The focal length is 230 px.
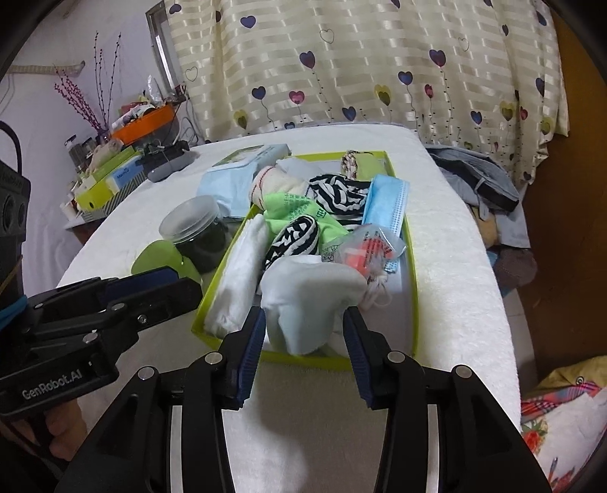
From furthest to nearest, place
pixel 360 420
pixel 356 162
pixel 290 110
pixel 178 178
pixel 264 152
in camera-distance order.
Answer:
pixel 290 110 > pixel 178 178 > pixel 264 152 > pixel 356 162 > pixel 360 420

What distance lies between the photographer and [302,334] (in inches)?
4.85

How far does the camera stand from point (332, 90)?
58.6 cm

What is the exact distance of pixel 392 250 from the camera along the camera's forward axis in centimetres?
16.1

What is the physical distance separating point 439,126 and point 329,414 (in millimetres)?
875

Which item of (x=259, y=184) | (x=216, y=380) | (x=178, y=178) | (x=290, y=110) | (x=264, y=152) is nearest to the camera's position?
(x=216, y=380)

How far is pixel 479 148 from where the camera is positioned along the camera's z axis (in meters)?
0.589

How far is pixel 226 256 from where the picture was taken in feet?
0.651

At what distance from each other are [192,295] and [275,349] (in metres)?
0.057

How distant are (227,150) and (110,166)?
448mm

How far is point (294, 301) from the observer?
0.126m

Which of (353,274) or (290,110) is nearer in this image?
(353,274)

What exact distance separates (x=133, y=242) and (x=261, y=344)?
366mm

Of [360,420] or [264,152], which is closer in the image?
[360,420]

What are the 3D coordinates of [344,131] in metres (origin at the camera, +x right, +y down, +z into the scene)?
(0.098, -0.281, 0.476)

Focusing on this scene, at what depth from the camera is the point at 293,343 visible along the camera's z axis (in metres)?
0.124

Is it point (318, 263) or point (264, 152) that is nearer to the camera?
point (318, 263)

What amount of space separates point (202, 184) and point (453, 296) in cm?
29.3

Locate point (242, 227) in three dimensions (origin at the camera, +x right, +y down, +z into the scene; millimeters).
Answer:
(-59, -26, 224)

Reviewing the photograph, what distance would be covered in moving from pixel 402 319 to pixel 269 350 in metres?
0.098

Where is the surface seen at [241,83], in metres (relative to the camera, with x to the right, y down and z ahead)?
(-0.195, -0.554, 0.589)

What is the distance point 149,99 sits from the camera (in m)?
0.673

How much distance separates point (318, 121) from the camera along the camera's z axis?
70.8 cm
